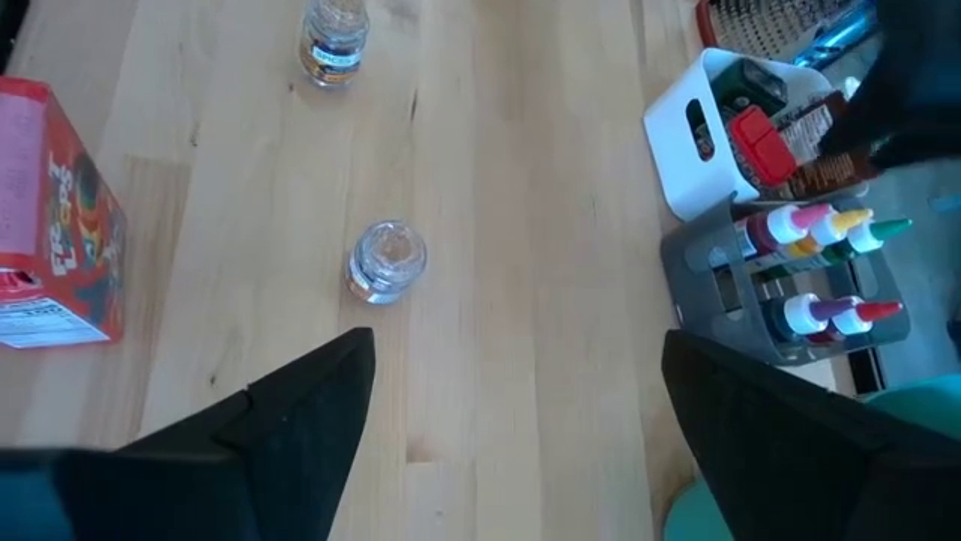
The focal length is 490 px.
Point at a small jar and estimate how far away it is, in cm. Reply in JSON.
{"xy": [349, 27], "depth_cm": 30.4}
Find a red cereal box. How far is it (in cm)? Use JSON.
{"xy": [62, 215], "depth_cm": 17.9}
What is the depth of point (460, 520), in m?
0.300
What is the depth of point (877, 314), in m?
0.357
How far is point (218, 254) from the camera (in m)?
0.287
